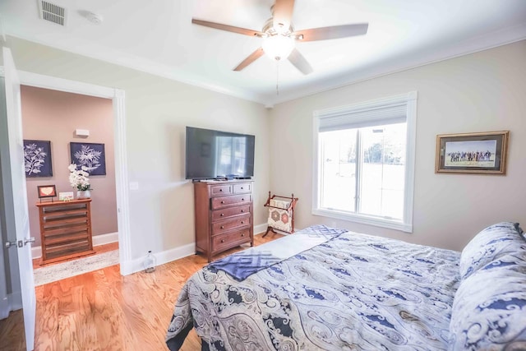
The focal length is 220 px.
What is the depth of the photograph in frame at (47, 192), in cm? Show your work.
Endpoints: (37, 191), (56, 191)
Real size ≈ 28.9 cm
Size in pixels = 56 - 37 = 19 px
Depth = focal length * real size / size in pixels = 220 * 28.9 / 19 = 334.6 cm
